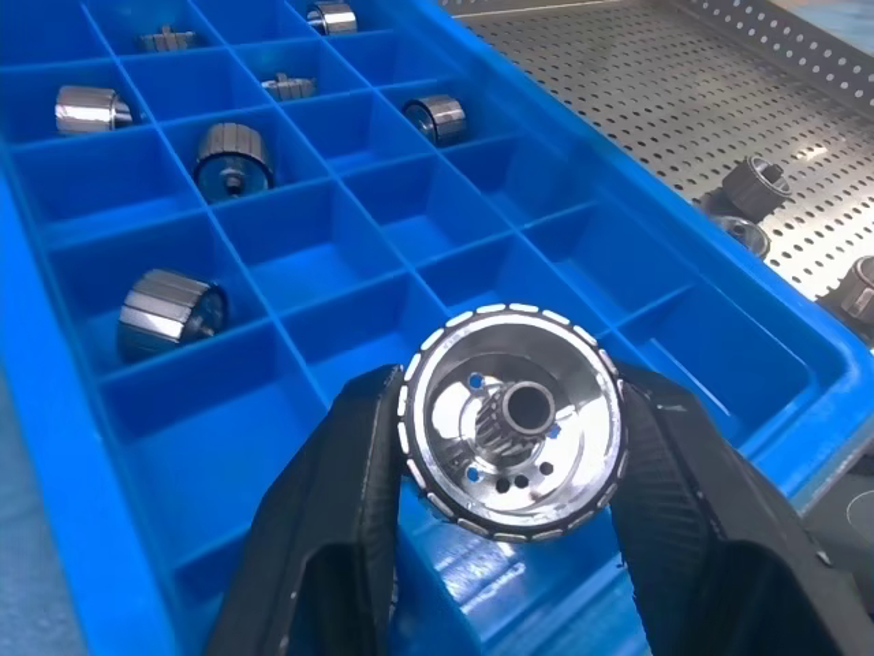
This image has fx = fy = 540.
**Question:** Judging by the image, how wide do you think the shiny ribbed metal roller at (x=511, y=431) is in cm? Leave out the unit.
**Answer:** 3.6

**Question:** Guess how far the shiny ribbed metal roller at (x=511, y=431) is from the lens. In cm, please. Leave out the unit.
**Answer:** 8.6

